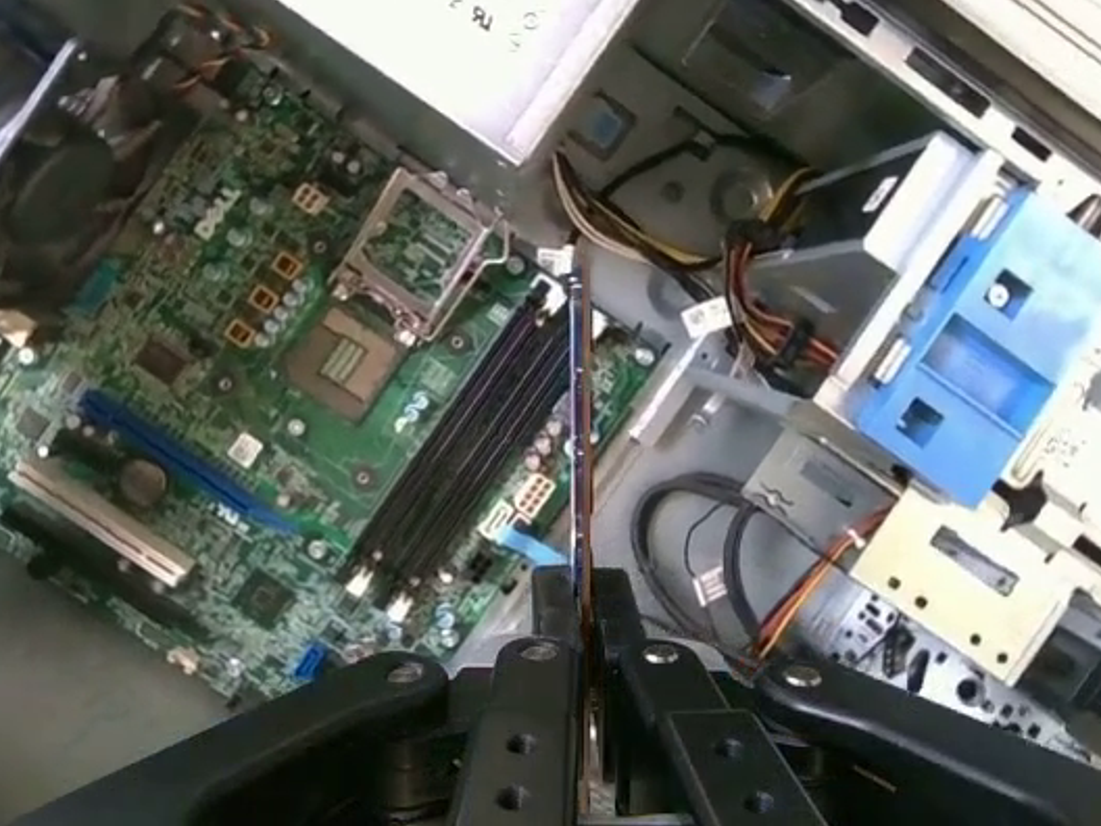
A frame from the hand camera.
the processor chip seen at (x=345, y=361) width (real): 41 millimeters
